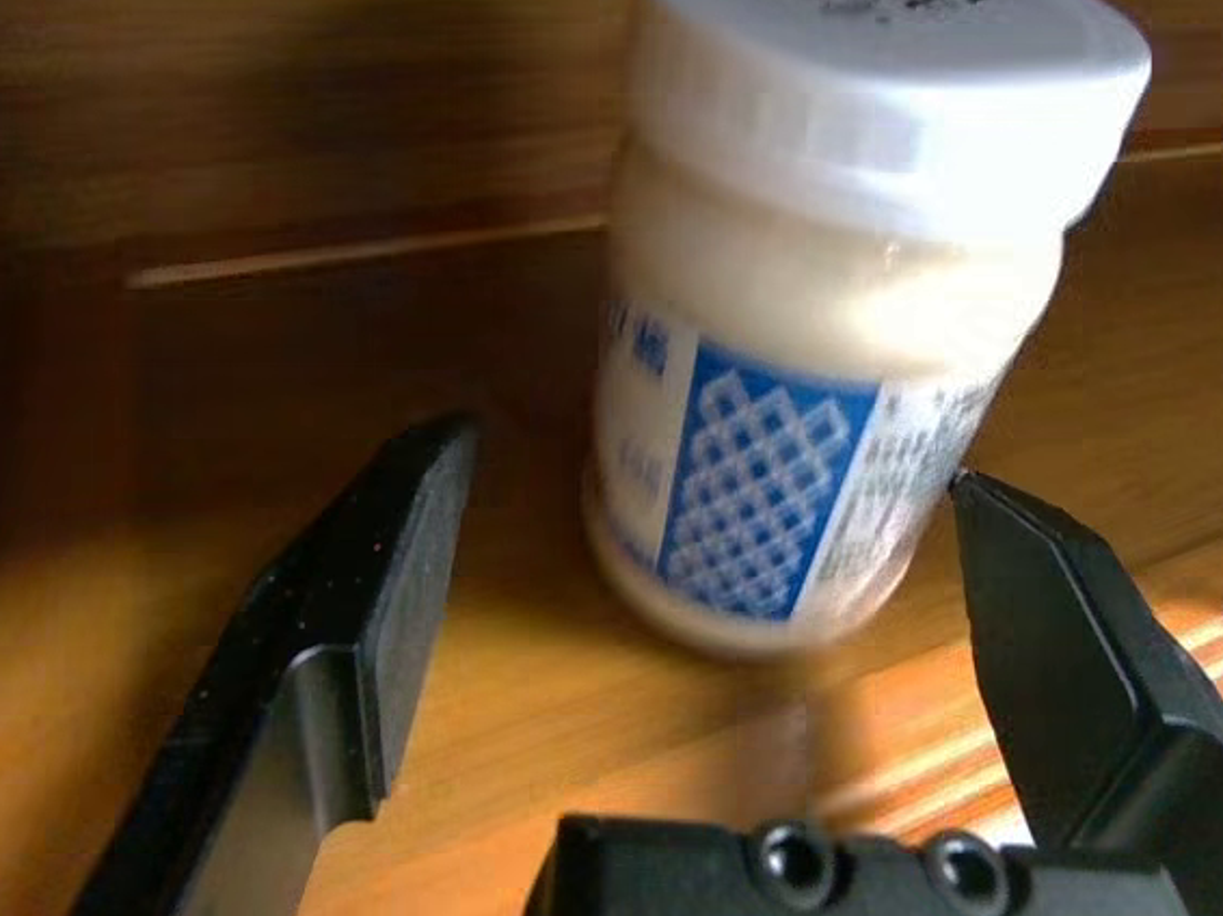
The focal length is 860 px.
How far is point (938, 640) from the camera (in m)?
0.14
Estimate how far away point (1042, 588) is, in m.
0.09
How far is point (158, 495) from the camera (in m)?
0.14
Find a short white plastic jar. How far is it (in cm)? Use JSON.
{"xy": [841, 275], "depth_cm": 8.7}
